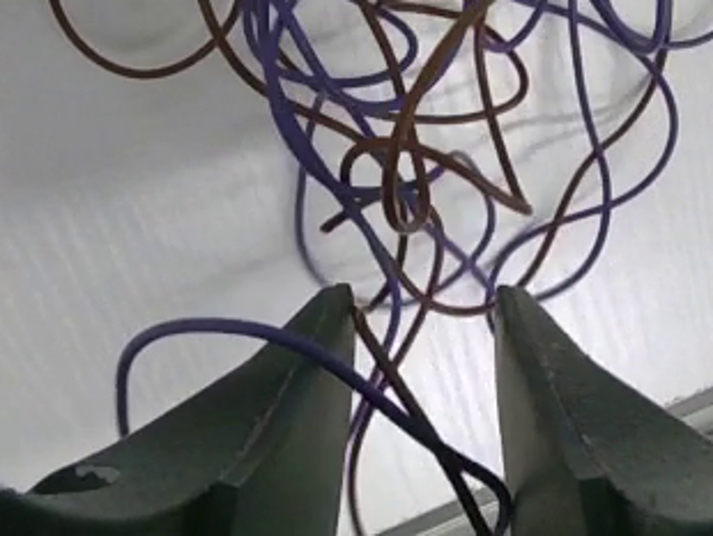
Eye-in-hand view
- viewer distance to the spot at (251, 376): 10.2 centimeters
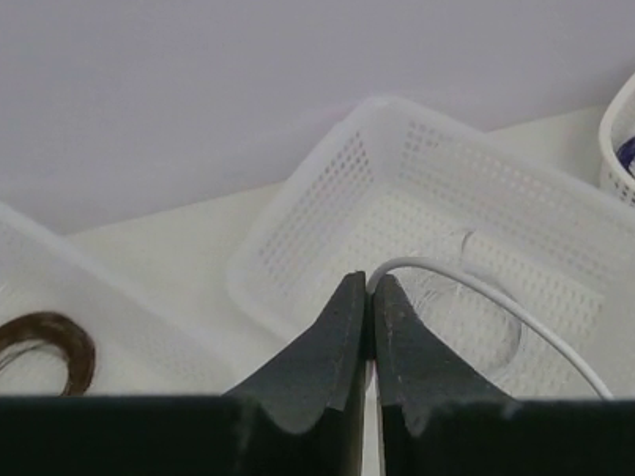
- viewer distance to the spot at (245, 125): 60.6 centimeters
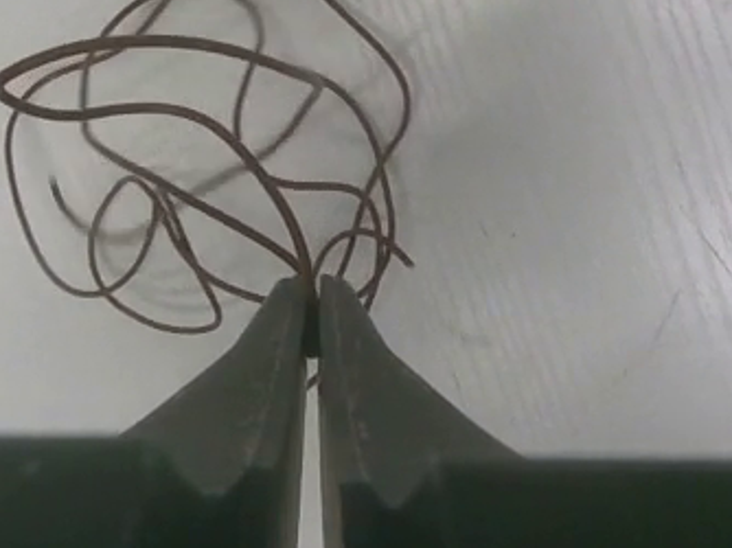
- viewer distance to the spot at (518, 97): 21.0 centimeters
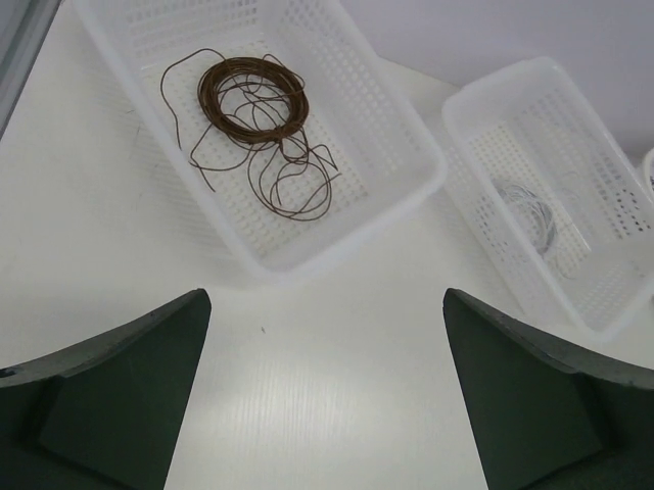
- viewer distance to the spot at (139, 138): 45.8 centimeters
